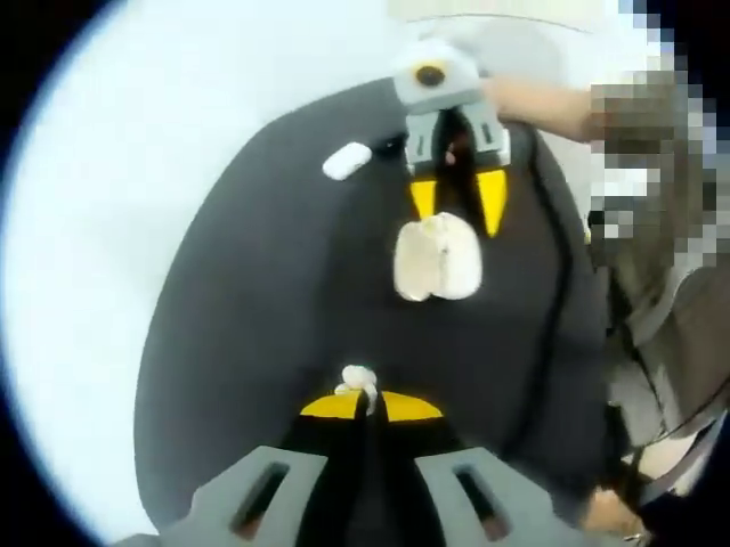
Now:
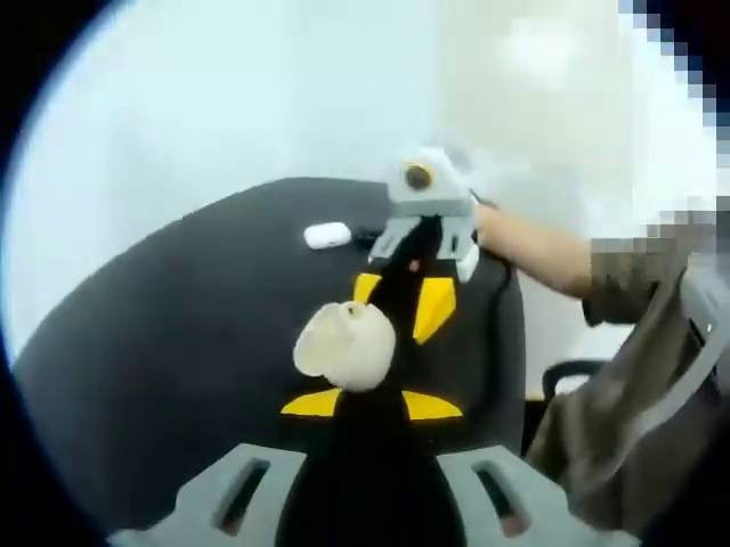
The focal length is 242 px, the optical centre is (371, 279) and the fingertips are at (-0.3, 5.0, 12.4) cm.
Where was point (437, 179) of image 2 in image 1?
[449, 73]
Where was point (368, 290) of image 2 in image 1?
[430, 198]
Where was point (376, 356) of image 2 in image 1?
[471, 261]
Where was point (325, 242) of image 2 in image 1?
[351, 167]
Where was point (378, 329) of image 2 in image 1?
[464, 236]
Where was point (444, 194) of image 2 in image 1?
[459, 85]
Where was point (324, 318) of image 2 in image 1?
[410, 240]
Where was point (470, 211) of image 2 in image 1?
[484, 93]
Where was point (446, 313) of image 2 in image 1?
[504, 199]
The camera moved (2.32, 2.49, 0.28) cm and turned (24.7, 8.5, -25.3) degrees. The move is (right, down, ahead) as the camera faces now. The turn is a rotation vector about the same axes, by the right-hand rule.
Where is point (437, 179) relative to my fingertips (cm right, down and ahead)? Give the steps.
Same point in image 1: (449, 73)
Lens distortion: too large to triangulate
Estimated depth ≈ 18.9 cm
Right of the camera ≈ 5.7 cm
Down from the camera ≈ -8.5 cm
Offset = (right, down, depth) - fingertips = (5.7, -8.5, 18.9) - (-0.3, 5.0, 12.4) = (6.0, -13.5, 6.5) cm
Between the fingers? no
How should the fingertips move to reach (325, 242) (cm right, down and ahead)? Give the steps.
Same point in image 1: (351, 167)
Lens distortion: too large to triangulate
Estimated depth ≈ 28.9 cm
Right of the camera = (x - centre x) × depth / focal length = (325 - 371) × 28.9 / 242 = -5.5 cm
Down from the camera = (y - centre y) × depth / focal length = (242 - 279) × 28.9 / 242 = -4.4 cm
Offset = (right, down, depth) - fingertips = (-5.5, -4.4, 28.9) - (-0.3, 5.0, 12.4) = (-5.2, -9.4, 16.5) cm
Between the fingers? no
